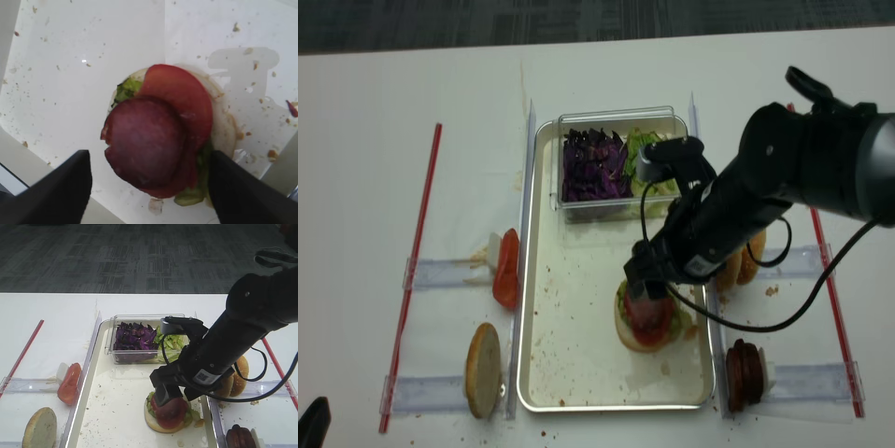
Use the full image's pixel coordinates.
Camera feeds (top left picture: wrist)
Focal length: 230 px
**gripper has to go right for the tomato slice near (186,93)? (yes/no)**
Yes.

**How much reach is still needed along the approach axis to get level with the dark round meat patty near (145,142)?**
Around 15 mm to go.

